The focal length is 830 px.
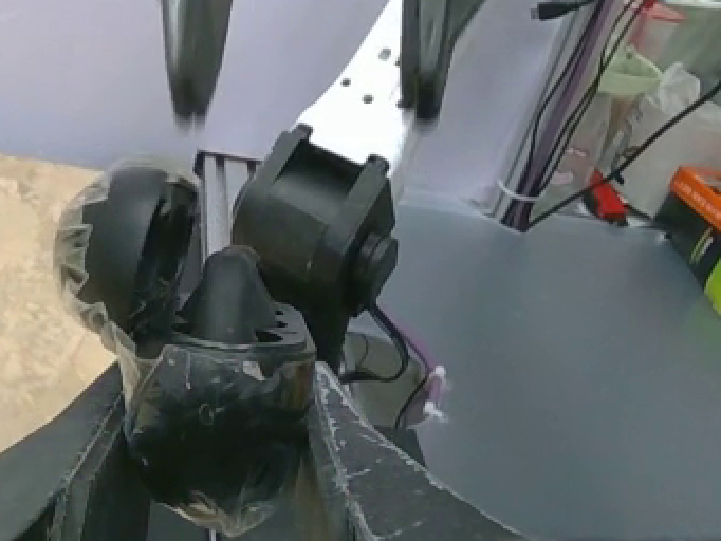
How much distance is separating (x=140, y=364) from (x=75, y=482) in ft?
0.056

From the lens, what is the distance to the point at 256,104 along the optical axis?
28.85 inches

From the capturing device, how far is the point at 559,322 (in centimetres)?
67.6

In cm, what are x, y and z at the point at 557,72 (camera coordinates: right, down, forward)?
(17.1, -17.4, 74.2)

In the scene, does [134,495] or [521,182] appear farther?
[521,182]

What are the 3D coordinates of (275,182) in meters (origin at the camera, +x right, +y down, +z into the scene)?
(-0.046, -0.047, 0.437)

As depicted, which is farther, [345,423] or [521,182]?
[521,182]

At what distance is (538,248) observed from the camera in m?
0.776

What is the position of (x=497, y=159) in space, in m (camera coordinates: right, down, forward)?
(0.128, -0.105, 0.796)

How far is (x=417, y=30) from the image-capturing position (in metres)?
0.129

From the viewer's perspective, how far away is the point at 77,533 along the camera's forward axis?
0.077 metres

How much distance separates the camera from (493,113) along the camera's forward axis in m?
0.768

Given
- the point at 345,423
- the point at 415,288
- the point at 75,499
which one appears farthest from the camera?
the point at 415,288

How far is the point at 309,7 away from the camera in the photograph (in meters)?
0.692

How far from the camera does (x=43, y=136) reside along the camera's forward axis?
0.700 metres

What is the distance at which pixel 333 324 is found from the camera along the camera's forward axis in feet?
1.533

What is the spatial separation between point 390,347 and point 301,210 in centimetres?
17.7

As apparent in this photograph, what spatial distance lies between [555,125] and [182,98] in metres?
0.677

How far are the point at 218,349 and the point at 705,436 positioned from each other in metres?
0.572

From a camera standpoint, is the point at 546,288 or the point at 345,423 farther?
the point at 546,288

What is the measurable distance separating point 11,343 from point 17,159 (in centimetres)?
24.0

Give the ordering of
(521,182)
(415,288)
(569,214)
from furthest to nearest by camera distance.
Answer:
(569,214), (521,182), (415,288)

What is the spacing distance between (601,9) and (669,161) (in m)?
0.223
